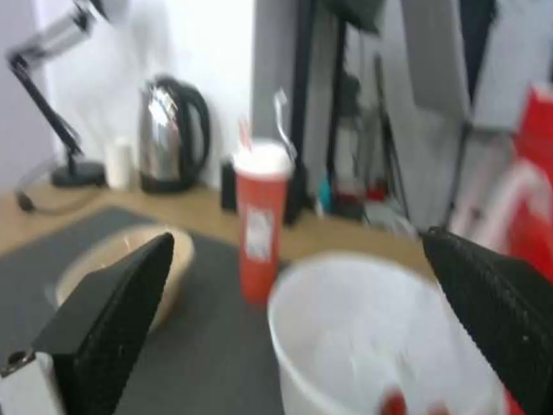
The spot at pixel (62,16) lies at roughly 1013 millimeters from the camera.
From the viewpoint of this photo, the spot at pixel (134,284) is 94 millimeters away.
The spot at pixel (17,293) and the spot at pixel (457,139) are 2908 millimeters apart.
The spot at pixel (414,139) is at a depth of 2735 millimeters.
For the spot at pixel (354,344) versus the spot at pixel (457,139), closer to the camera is the spot at pixel (354,344).
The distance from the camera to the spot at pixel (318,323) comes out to 430 millimeters.
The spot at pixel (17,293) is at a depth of 481 millimeters.
